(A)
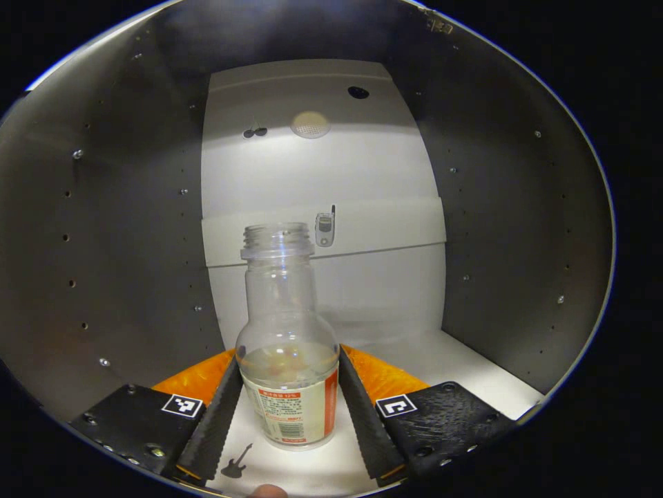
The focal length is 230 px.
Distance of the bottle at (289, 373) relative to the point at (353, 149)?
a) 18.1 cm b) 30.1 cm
b)
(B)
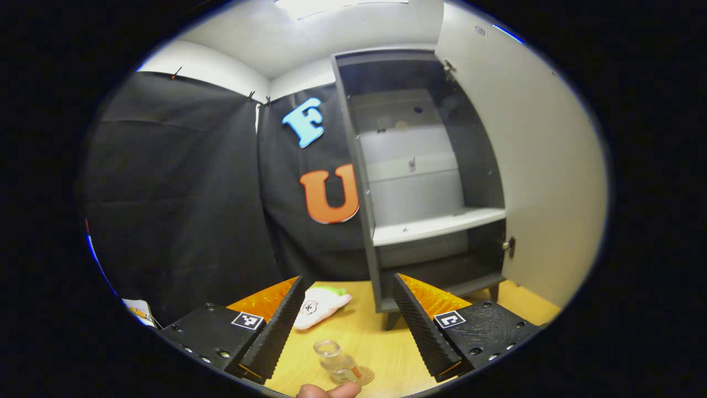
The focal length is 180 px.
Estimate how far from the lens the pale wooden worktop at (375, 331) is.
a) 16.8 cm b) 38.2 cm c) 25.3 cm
b)
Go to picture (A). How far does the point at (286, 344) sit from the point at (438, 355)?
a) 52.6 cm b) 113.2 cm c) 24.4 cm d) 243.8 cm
c)
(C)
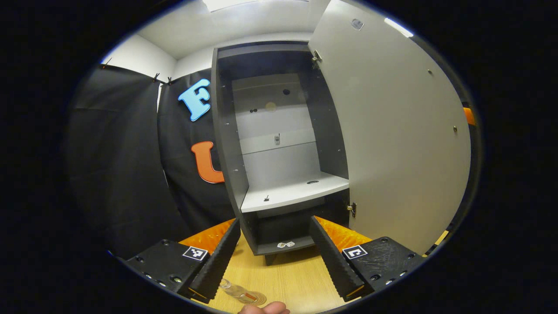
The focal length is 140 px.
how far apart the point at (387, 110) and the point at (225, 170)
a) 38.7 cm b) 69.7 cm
a)
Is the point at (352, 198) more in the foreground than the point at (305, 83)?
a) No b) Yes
b)
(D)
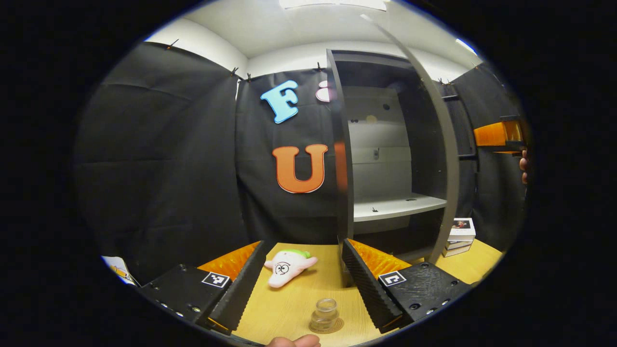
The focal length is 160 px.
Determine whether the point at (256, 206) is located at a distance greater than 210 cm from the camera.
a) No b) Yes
a)
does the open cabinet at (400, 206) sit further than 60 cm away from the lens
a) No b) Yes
a)
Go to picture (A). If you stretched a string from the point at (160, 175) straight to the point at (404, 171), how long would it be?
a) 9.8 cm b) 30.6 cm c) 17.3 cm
b)
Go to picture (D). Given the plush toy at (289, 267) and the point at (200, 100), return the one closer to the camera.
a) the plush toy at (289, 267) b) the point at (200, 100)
a)
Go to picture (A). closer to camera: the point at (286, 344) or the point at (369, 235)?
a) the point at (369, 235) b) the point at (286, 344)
b)
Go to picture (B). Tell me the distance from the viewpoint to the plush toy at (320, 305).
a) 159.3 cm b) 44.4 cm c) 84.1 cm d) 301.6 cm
b)
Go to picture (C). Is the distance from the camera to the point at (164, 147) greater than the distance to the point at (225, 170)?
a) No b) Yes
b)
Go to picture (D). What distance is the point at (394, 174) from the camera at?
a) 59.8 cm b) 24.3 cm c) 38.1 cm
a)
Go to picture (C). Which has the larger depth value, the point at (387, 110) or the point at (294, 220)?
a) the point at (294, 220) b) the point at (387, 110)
a)
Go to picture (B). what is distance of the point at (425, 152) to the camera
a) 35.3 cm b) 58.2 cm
b)
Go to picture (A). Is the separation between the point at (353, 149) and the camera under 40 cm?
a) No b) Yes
b)
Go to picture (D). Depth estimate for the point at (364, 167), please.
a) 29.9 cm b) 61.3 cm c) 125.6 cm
b)
